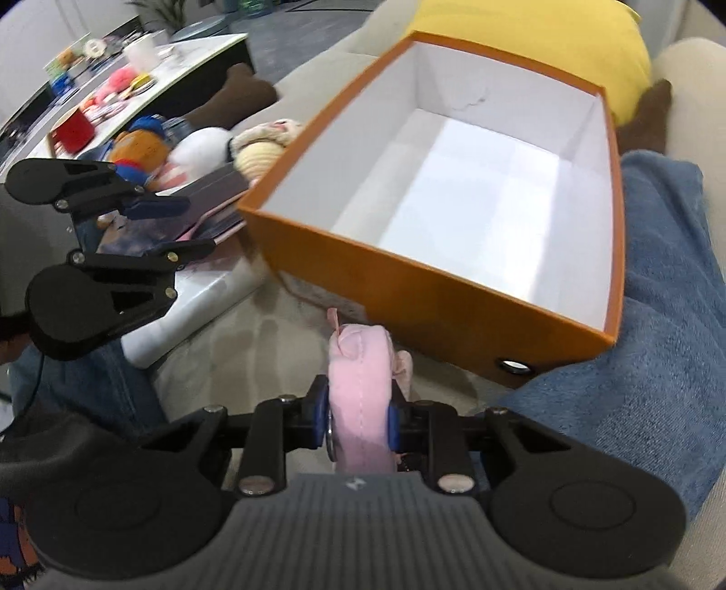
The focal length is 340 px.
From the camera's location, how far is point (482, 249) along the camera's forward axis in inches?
11.18

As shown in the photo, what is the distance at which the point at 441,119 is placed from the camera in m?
0.362

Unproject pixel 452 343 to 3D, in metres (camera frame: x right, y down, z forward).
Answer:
(0.058, 0.023, 0.211)

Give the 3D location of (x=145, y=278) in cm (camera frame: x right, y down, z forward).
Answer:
(-11.6, -1.6, 15.7)

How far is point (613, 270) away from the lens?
14.9 cm

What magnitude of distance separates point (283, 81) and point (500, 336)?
585 mm

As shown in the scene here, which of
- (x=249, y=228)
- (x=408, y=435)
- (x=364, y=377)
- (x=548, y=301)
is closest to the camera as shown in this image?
(x=408, y=435)

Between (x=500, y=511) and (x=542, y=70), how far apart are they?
37.6 cm

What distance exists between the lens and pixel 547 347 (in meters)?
0.155

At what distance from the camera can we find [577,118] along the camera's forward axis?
26.9 centimetres

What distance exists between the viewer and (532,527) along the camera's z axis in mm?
42

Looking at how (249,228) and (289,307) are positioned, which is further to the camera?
(289,307)

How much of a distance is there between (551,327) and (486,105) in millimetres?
306

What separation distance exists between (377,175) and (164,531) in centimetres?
34.1

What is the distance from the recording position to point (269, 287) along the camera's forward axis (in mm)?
299

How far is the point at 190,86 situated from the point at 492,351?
90.0cm

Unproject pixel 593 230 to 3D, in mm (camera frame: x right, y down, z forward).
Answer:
(168, -56, 199)

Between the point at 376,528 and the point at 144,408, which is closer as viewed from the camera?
the point at 376,528

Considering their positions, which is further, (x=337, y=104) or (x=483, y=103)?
(x=483, y=103)

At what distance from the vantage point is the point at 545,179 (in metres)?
0.311

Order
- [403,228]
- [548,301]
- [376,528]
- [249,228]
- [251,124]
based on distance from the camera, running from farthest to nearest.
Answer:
1. [251,124]
2. [403,228]
3. [548,301]
4. [249,228]
5. [376,528]

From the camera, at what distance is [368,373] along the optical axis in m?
0.123

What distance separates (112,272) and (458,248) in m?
0.262
